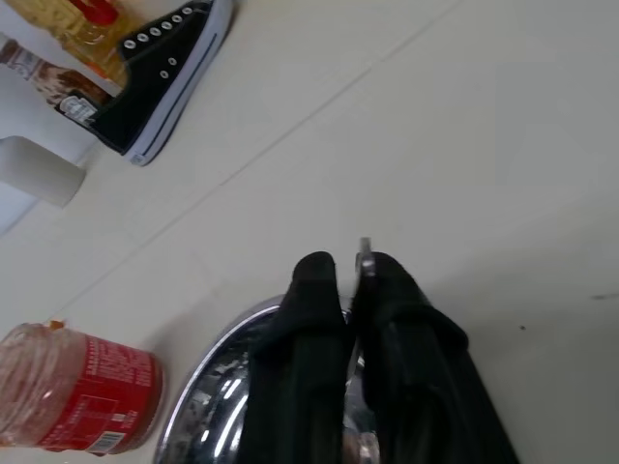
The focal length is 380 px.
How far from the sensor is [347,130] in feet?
0.829

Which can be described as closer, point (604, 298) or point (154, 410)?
point (604, 298)

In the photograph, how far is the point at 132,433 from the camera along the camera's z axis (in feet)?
0.739

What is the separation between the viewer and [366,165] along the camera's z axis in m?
0.223

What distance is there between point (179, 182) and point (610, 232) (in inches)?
13.70

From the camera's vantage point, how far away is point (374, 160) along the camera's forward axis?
0.723 feet

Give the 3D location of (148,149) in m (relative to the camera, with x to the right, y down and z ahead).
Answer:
(-0.188, -0.098, 0.456)

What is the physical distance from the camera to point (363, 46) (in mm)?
295

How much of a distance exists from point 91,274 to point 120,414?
242 mm

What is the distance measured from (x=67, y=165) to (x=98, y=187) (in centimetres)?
12.2

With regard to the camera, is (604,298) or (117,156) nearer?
(604,298)

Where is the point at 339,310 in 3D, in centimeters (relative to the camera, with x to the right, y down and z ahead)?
(0.7, 1.5, 7.2)

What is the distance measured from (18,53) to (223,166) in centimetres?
42.8

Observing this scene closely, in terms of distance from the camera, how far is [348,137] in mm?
248

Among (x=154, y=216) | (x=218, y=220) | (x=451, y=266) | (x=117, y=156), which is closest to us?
(x=451, y=266)

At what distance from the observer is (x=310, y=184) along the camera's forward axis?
0.247 m

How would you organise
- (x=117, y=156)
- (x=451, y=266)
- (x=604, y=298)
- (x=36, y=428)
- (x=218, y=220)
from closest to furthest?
(x=604, y=298) < (x=451, y=266) < (x=36, y=428) < (x=218, y=220) < (x=117, y=156)

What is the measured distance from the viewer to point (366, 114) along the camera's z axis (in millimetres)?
249

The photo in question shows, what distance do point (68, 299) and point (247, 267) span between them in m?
0.296

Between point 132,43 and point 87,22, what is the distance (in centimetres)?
11.0

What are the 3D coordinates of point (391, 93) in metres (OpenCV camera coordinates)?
(0.055, -0.089, 0.244)

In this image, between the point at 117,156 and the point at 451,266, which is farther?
the point at 117,156

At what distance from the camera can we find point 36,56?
21.37 inches
